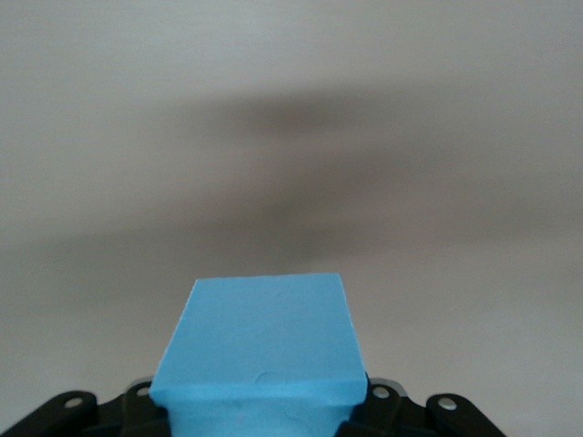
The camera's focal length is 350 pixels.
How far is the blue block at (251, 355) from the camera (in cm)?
10.5
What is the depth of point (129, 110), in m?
0.25
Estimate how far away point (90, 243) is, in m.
0.29
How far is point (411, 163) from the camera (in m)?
0.29
